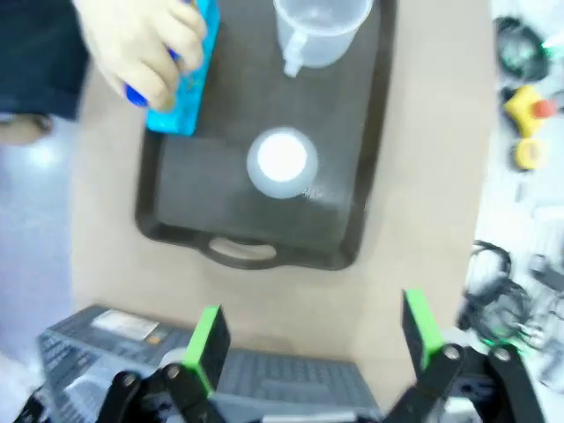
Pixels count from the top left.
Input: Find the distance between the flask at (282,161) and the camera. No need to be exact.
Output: 25 cm
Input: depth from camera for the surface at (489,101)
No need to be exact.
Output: 38 cm
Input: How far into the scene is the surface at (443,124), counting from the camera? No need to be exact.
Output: 39 cm
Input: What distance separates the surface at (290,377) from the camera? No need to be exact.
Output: 37 cm
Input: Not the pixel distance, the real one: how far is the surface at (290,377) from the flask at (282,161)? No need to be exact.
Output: 27 cm
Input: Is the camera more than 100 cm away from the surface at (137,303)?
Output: nope
